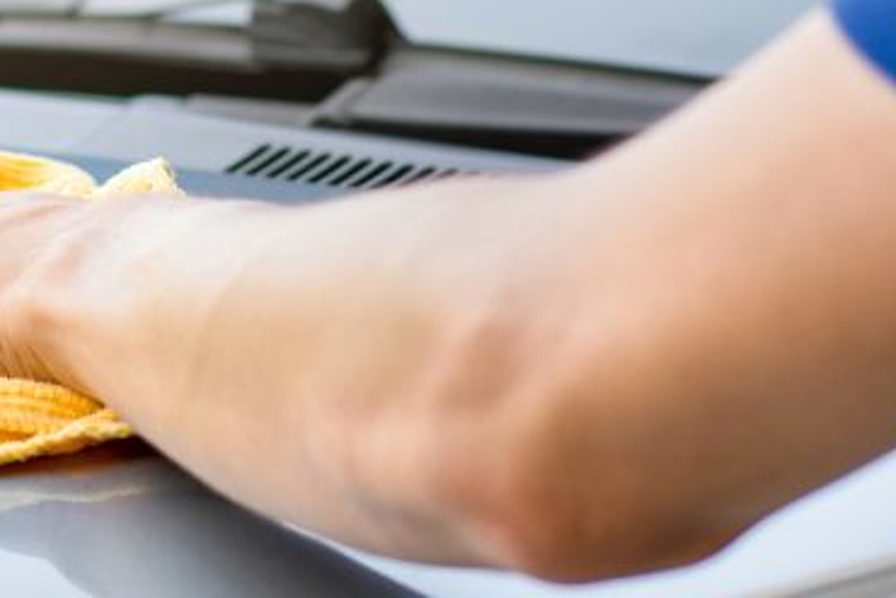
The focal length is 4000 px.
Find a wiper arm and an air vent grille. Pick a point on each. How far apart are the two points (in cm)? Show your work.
Wiper arm: pixel (202, 56), depth ≈ 181.4 cm
Air vent grille: pixel (332, 168), depth ≈ 164.7 cm
Difference in the image plane ≈ 6.7 cm
Depth difference = 181.4 - 164.7 = 16.7 cm
Straight-line distance = √(difference in the image plane² + depth difference²) = √(6.7² + 16.7²) = 18.0 cm
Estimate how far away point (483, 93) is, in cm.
170.6
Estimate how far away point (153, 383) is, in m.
1.272
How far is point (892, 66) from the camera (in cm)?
101.2
